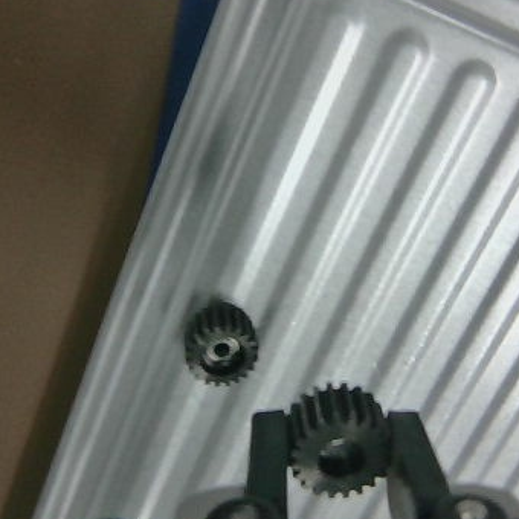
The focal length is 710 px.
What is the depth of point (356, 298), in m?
0.212
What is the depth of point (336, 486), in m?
0.137
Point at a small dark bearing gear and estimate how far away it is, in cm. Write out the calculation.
Location: (339, 432)
Endpoints: (338, 386), (338, 493)
Apparent span = 493 - 386 = 107 px
Physical span ~ 2.1 cm
Distance from the camera = focal length * physical span / apparent span = 710 * 2.1 / 107 = 13.9 cm
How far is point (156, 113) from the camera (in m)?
0.192
